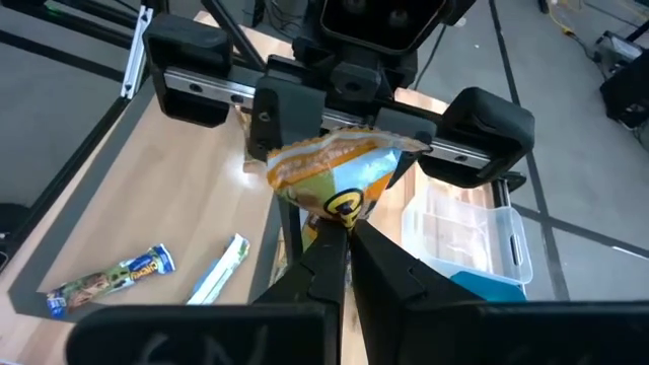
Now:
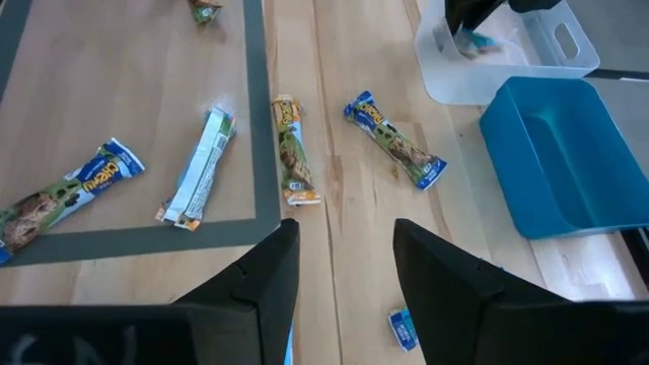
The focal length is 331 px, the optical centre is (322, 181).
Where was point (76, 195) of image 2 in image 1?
[124, 281]
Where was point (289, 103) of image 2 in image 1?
hidden
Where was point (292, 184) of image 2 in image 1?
hidden
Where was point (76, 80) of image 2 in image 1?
[150, 186]
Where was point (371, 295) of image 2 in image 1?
out of view
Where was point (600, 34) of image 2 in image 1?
[602, 201]
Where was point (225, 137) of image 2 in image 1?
[238, 261]
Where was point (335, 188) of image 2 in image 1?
hidden
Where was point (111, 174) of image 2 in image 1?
[151, 270]
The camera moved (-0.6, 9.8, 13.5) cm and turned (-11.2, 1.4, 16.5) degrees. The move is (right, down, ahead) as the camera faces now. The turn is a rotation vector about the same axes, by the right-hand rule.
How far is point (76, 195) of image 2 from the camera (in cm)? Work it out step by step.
Same point in image 1: (124, 281)
Lens distortion: small
Corrected for the turn = (124, 281) rotated by (11.2, -1.4, -16.5) degrees = (150, 266)
Parallax in x = 150 - 76 = 74 px
Pixels from centre = 150 - 322 = -172 px
Depth = (focal length · move right - pixels from centre · move ahead) / parallax = (331 · (-0.6) - (-172) · 13.5) / 74 = (-198.6 - (-2322)) / 74 = 2123.4 / 74 = 28.7 cm
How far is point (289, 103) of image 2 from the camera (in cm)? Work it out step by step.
Same point in image 1: hidden, so can't triangulate
Depth ≈ 36.7 cm
